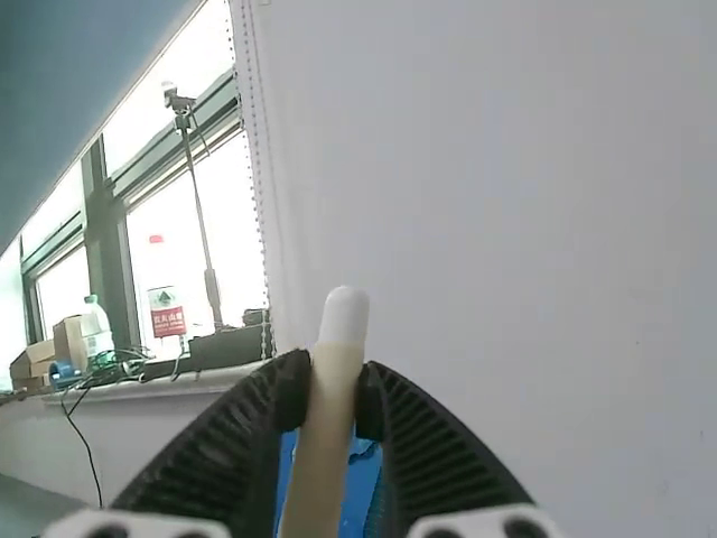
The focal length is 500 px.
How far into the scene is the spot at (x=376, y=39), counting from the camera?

Around 20.6 in.

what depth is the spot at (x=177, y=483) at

Around 3.2 in.

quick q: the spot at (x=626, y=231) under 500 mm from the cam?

Yes.

